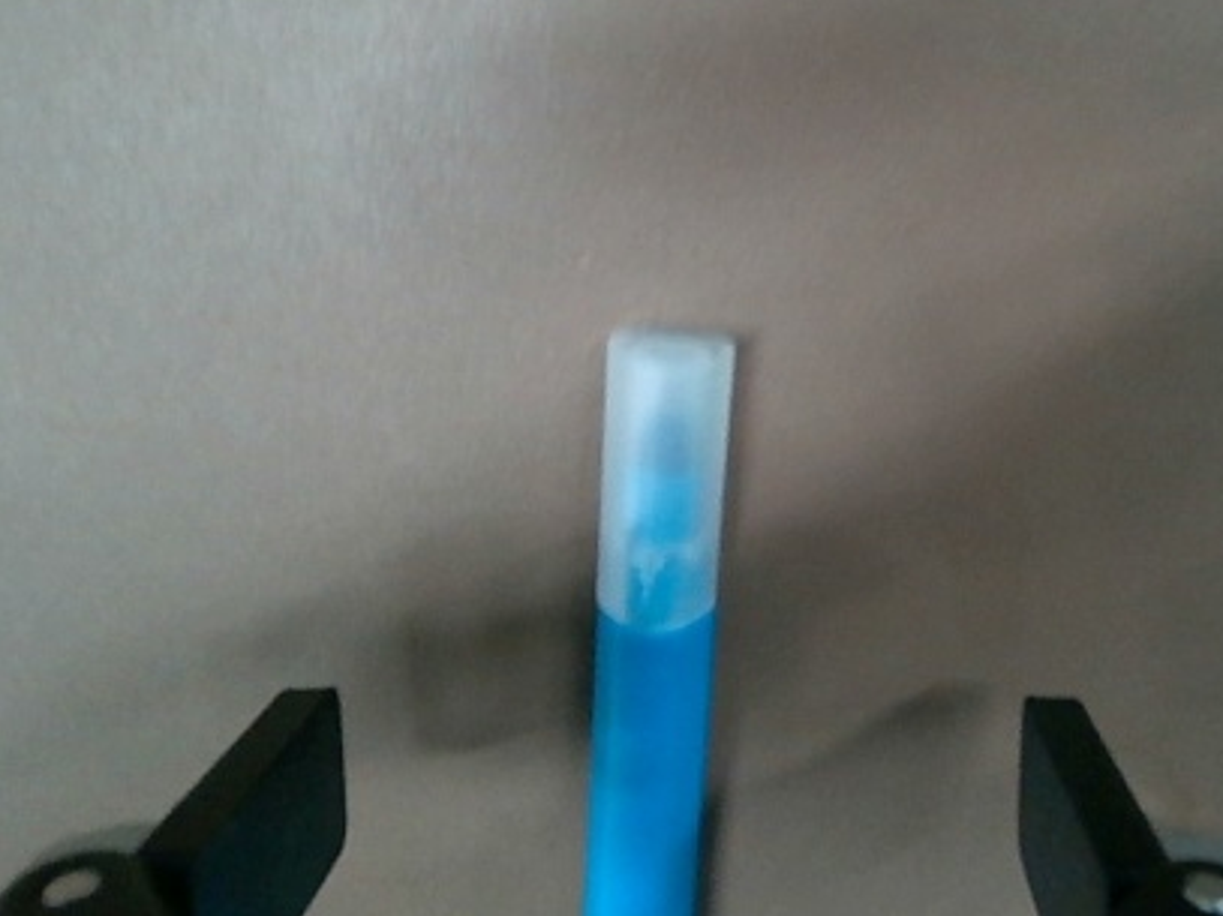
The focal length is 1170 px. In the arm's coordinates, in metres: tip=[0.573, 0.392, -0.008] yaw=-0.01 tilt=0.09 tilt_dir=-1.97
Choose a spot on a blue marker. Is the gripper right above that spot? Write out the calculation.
Blue marker: pixel (659, 692)
Where the gripper would land: (694, 725)
Offset right in the image ≈ -0.003 m
Offset up in the image ≈ 0.012 m
Image right, in the arm's axes = (cos(yaw), sin(yaw)) = (cos(-0.01), sin(-0.01)) = (1.000, -0.010)
Image up, in the arm's axes = (-sin(yaw), cos(yaw)) = (0.010, 1.000)
Move = offset right * image right + offset up * image up = -0.003 * (1.000, -0.010) + 0.012 * (0.010, 1.000) = (-0.003, 0.012) m
New position = tip + move = (0.573, 0.392) + (-0.003, 0.012) = (0.570, 0.404) m
Length of the move = sqrt((-0.003)^2 + 0.012^2) = 0.012 m
Lined up (within 0.02 m)? 0.012 < 0.02, so yes
